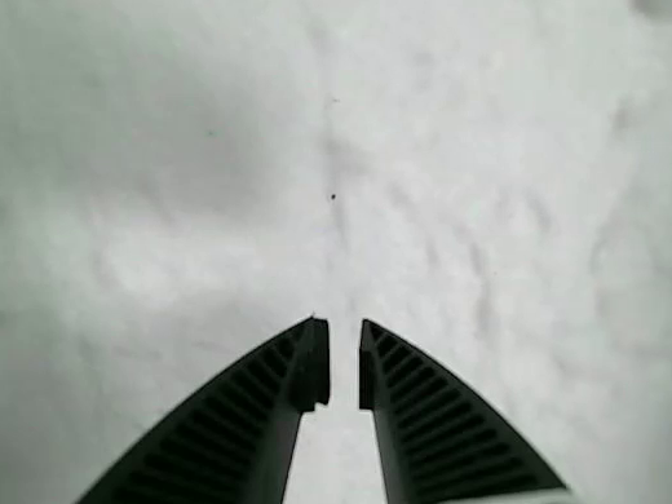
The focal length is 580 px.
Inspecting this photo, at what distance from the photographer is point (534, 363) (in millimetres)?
168

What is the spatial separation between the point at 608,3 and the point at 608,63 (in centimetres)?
1.3

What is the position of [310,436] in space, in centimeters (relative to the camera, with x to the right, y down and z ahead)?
(-0.8, 5.8, 18.4)

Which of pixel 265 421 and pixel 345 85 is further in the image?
pixel 345 85

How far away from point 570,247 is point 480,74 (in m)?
0.052

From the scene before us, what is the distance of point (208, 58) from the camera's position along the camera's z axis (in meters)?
0.128

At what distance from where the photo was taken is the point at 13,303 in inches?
6.35

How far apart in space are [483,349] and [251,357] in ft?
0.257

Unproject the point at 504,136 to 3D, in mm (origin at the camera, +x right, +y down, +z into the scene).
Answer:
(39, -27, 135)

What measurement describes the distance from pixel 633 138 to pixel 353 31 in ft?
0.228

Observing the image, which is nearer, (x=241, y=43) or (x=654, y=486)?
(x=241, y=43)

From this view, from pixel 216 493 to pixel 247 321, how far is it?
0.266ft

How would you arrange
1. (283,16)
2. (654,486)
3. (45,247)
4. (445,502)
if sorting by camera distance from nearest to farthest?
(445,502), (283,16), (45,247), (654,486)

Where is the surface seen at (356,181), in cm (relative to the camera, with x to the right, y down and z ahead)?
(0.5, -1.7, 14.1)

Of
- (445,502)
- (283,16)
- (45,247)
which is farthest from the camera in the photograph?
(45,247)

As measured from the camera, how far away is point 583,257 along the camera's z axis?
0.150 m

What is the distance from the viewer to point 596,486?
0.637 feet

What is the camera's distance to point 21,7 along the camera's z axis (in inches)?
4.89

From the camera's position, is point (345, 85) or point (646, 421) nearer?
point (345, 85)

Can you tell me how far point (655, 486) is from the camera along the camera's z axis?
194 mm

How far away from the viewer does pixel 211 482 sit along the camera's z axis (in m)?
0.085

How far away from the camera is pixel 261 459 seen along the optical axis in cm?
9.1

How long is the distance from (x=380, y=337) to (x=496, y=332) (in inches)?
2.13
